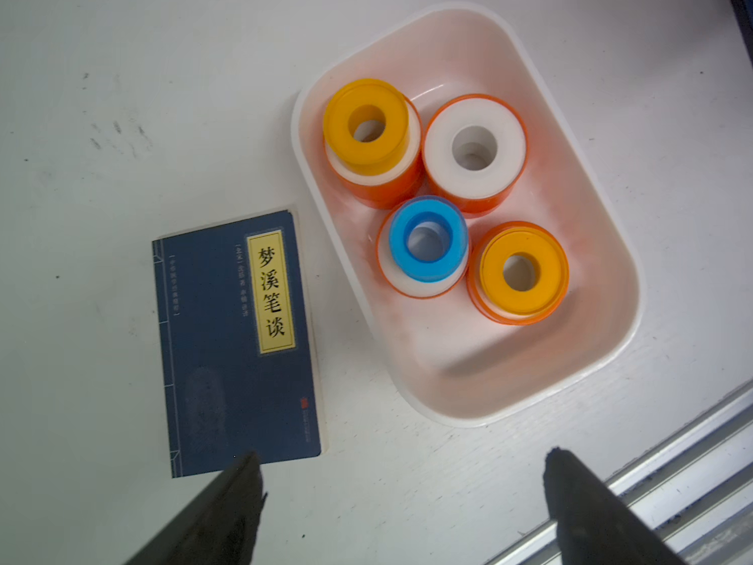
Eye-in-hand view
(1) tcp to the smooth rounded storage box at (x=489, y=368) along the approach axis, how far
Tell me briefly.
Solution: 0.141 meters forward.
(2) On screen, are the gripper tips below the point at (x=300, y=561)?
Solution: No.
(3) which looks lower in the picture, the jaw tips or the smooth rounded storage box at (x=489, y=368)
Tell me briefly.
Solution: The jaw tips are lower in the picture.
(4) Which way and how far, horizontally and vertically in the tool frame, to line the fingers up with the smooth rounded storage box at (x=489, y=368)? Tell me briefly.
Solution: The gripper should go 0.058 meters right and 0.089 meters down.
